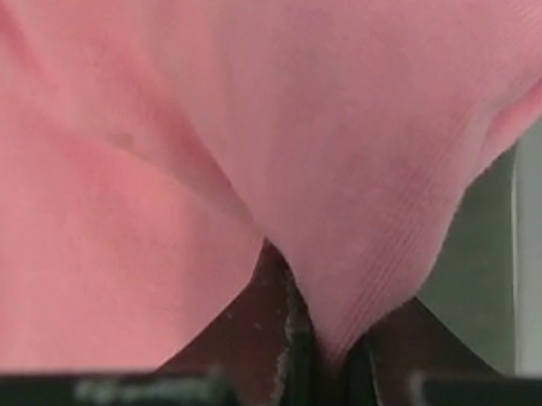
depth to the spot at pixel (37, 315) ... 187 mm.
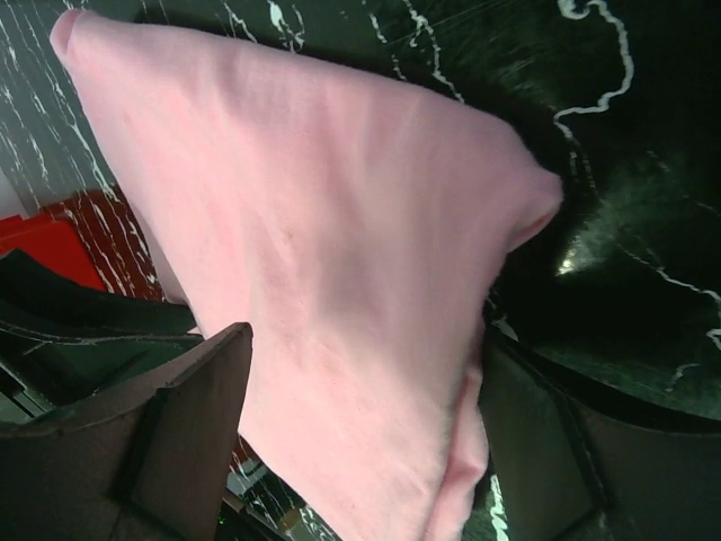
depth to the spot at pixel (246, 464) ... 438 mm.
